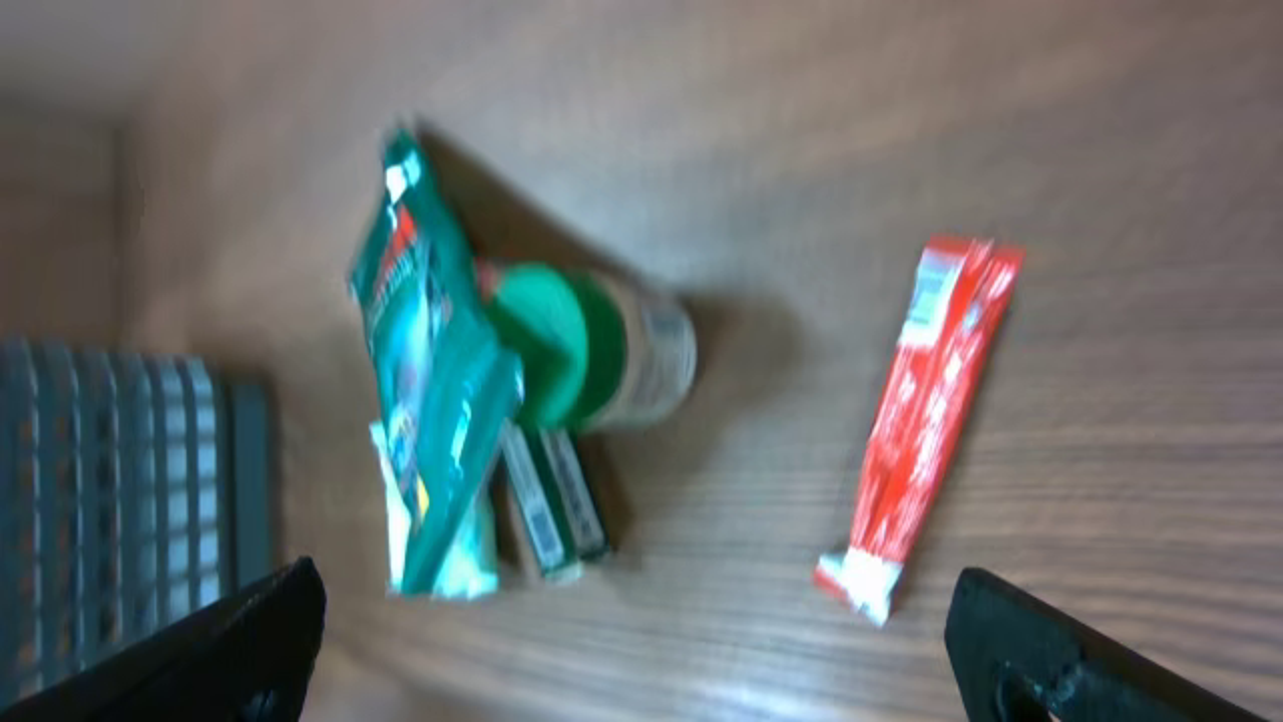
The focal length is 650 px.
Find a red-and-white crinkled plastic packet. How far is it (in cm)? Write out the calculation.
Pixel: (969, 269)
Opposite edges: (855, 606), (977, 241)
Span in pixels = √((977 − 855)² + (606 − 241)²) = 385 px
Real span ≈ 14.5 cm
Distance = focal length × real span / span in pixels = 650 × 14.5 / 385 = 24.5 cm
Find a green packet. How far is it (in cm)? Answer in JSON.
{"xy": [448, 374], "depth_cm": 26.7}
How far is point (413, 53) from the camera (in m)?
0.451
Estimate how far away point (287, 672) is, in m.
0.086
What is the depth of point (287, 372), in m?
0.552
